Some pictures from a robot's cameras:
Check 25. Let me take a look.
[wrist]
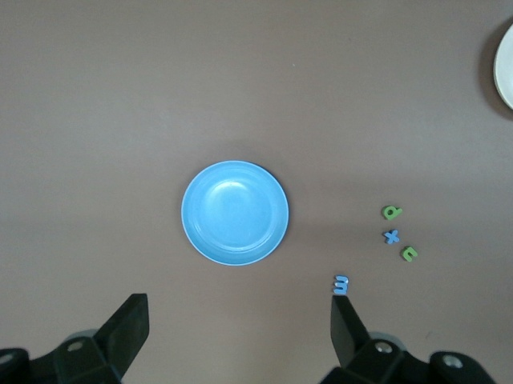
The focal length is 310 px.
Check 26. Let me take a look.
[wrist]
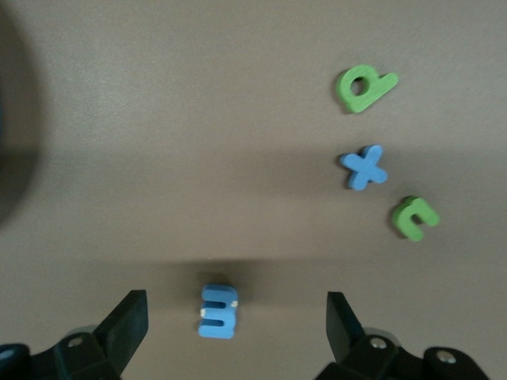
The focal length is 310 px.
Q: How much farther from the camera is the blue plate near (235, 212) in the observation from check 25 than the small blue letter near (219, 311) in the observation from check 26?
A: 392 millimeters
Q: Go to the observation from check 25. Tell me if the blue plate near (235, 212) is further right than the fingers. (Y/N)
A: N
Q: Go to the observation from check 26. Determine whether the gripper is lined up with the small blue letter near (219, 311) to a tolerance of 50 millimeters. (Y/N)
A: Y
